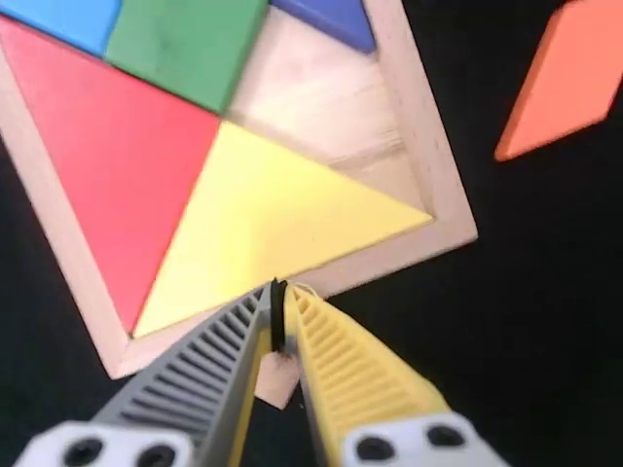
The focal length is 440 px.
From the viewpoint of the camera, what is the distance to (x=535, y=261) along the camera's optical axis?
14.9cm

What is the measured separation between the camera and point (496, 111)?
0.475 feet

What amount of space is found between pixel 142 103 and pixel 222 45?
3.0 cm

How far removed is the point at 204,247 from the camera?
0.14 m

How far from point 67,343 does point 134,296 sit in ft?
0.09

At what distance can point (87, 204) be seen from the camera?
0.447 ft

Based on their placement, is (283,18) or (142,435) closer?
(142,435)

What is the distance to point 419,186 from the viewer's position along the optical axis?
143mm

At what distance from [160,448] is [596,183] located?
15.2cm

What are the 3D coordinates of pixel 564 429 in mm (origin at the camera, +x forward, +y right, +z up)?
(153, 91, -70)

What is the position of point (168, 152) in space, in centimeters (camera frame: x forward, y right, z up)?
(13.6, -4.1, 2.3)

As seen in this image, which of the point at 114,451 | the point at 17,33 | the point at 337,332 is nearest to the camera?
the point at 114,451

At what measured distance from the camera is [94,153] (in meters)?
0.14

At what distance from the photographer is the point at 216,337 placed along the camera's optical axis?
0.330 ft

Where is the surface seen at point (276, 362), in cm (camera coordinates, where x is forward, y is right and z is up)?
(14.4, -0.8, -4.4)

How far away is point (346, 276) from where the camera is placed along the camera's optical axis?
0.14 m

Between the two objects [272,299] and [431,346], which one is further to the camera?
[431,346]

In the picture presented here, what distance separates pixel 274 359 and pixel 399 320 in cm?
4.3

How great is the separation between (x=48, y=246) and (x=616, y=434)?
0.20 metres

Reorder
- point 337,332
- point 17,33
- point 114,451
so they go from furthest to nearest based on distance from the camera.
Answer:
point 17,33 → point 337,332 → point 114,451

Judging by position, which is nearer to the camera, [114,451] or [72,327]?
[114,451]

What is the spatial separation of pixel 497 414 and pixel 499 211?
0.07 m

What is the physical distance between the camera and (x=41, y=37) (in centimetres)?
13.2
